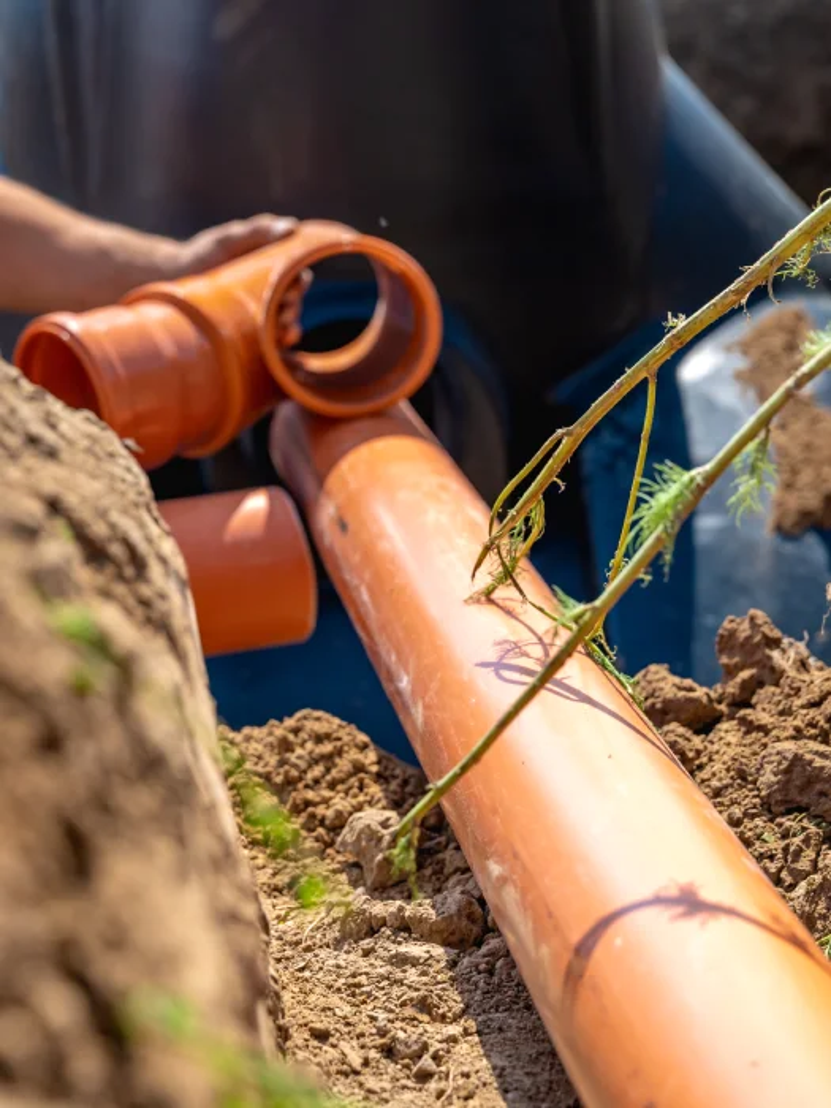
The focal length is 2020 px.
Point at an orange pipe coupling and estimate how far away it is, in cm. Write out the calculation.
Position in the image: (236, 347)
Endpoints: (34, 382), (439, 312)
Span in the image = sqrt((439 - 34)^2 + (382 - 312)^2) = 411 px
True span ≈ 28.5 cm
Distance from the camera = focal length * true span / span in the image = 2020 * 28.5 / 411 = 140.1 cm
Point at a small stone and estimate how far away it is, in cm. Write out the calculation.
Position in the image: (371, 846)
Endpoints: (366, 811), (377, 888)
Span in the image = sqrt((377 - 366)^2 + (888 - 811)^2) = 78 px
True span ≈ 4.4 cm
Distance from the camera = focal length * true span / span in the image = 2020 * 4.4 / 78 = 113.9 cm
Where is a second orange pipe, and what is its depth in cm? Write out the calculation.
Position in the image: (246, 569)
Endpoints: (212, 494), (280, 645)
Span in the image = sqrt((280 - 212)^2 + (645 - 494)^2) = 166 px
True span ≈ 10.8 cm
Distance from the camera = focal length * true span / span in the image = 2020 * 10.8 / 166 = 131.4 cm
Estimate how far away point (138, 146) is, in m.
1.635
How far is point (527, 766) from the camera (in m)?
0.985
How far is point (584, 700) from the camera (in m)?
1.024
